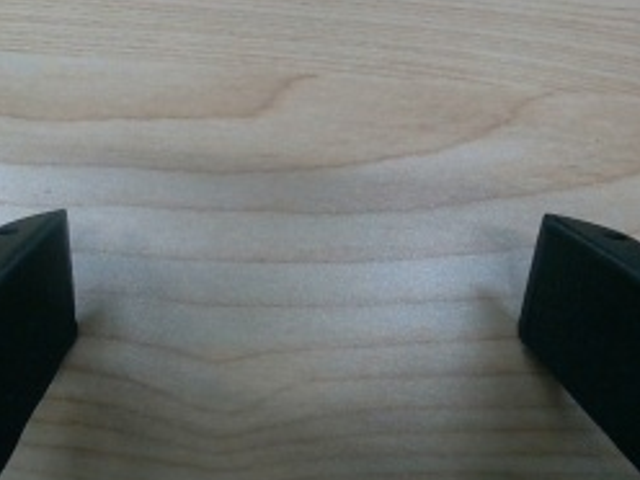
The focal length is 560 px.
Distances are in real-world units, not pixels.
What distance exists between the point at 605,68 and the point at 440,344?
0.262ft

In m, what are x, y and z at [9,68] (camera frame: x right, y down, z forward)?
(-0.071, -0.039, 0.118)

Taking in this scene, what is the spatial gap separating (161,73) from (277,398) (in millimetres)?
76

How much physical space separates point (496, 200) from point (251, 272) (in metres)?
0.052

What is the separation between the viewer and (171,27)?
0.423 feet

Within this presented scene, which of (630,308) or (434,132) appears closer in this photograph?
(630,308)

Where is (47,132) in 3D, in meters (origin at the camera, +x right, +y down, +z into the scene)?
(-0.058, -0.023, 0.113)

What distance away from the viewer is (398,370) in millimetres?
101

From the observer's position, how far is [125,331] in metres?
0.098

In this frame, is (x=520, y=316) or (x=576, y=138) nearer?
(x=520, y=316)

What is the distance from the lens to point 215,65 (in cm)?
12.5

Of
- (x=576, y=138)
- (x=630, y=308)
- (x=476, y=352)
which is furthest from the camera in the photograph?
(x=576, y=138)

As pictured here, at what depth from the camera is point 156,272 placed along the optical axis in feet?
0.338

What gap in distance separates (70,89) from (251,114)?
0.041 m

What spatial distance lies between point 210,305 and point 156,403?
0.063ft

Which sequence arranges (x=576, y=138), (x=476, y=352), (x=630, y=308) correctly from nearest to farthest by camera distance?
(x=630, y=308) < (x=476, y=352) < (x=576, y=138)

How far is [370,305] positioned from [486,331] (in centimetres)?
2.1

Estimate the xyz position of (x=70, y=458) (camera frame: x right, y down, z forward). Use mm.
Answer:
(-40, 36, 88)

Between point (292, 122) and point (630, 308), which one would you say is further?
point (292, 122)

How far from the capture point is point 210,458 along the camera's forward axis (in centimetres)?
9.0

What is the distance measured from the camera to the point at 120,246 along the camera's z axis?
0.104 meters

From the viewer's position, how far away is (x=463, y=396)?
3.95 inches

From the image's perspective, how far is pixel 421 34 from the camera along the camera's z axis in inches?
5.35
